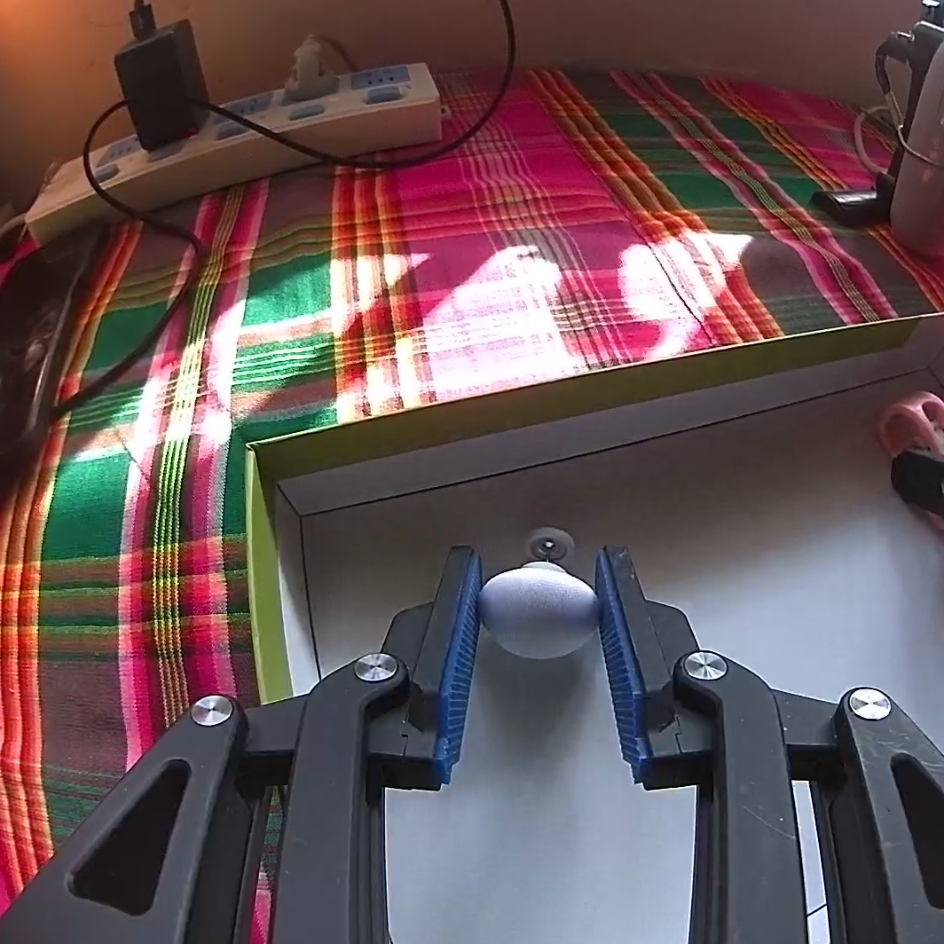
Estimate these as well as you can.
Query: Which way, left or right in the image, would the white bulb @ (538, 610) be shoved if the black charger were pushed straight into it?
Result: right
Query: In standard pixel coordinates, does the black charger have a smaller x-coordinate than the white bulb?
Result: yes
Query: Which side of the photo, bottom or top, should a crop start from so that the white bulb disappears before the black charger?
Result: bottom
